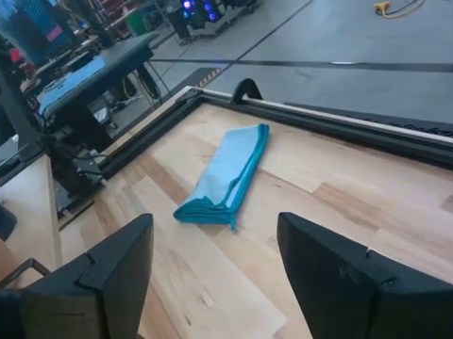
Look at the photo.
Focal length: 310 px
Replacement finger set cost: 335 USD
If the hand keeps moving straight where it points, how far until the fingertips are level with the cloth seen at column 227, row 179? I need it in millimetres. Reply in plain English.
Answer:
343mm.
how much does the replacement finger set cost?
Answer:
335 USD
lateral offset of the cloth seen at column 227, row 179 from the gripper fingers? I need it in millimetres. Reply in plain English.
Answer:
54mm right, more or less.
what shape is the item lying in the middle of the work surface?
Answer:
It's roughly a long, narrow rectangle.
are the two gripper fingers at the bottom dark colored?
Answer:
Yes, both fingers are black.
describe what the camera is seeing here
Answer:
A black two-finger gripper is over a light wood tabletop with a folded blue cloth on it, with workshop equipment and a grey floor in the background.
